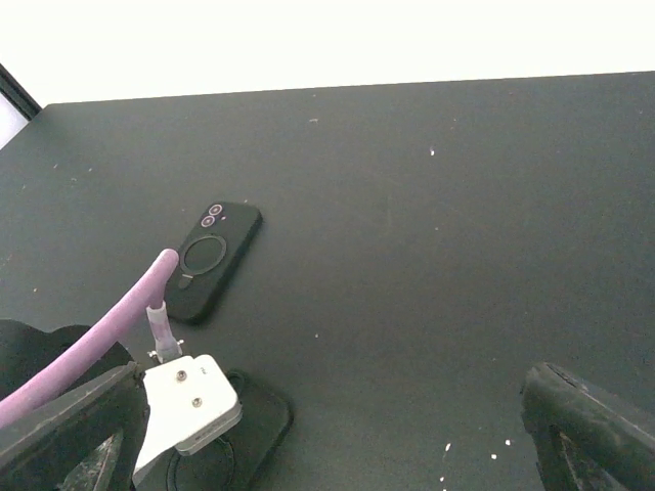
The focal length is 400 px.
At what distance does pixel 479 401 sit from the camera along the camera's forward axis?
293 mm

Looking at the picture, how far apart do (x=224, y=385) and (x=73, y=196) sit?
501 mm

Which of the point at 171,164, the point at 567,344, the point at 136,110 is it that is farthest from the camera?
the point at 136,110

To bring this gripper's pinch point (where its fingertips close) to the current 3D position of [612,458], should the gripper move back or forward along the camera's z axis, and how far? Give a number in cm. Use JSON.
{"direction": "back", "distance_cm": 3.0}

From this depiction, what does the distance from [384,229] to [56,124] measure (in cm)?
69.5

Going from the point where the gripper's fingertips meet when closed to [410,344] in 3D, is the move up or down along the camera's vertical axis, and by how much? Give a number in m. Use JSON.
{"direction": "down", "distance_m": 0.047}

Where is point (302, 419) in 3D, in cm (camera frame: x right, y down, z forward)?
(-1.7, 13.7, 31.7)

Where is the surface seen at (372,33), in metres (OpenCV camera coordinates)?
(0.062, -0.274, 0.511)

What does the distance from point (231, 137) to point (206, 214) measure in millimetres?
155

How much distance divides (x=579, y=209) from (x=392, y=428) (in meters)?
0.262

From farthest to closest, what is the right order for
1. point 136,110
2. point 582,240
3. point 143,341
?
1. point 136,110
2. point 143,341
3. point 582,240

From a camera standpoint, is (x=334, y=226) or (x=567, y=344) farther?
(x=334, y=226)

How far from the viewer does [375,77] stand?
0.558m

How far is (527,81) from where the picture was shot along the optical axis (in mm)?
490

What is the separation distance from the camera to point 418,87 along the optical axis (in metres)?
0.537

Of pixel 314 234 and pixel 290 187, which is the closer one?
pixel 314 234

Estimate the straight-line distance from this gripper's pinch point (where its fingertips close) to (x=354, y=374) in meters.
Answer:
0.244

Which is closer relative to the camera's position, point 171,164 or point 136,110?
point 171,164

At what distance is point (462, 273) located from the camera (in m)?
0.359

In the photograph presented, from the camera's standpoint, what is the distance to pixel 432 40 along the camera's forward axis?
495mm

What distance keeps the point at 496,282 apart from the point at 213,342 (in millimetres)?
264

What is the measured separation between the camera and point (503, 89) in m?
0.492

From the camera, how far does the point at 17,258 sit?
1.751ft

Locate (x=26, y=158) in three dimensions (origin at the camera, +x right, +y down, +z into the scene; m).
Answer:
(-0.526, -0.157, 0.701)

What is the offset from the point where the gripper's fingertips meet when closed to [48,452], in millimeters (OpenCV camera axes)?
(-47, 0, -32)

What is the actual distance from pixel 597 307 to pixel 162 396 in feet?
1.051

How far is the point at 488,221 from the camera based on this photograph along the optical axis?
0.384 m
